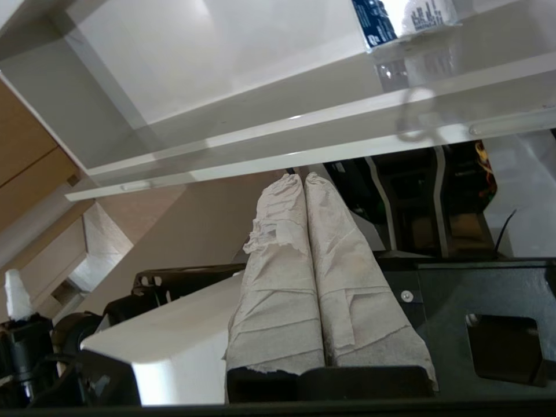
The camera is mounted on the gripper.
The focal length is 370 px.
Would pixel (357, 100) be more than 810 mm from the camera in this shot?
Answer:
nope
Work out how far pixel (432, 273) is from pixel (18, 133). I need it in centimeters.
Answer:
190
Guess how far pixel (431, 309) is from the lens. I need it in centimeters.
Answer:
36
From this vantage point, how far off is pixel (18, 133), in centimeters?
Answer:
166
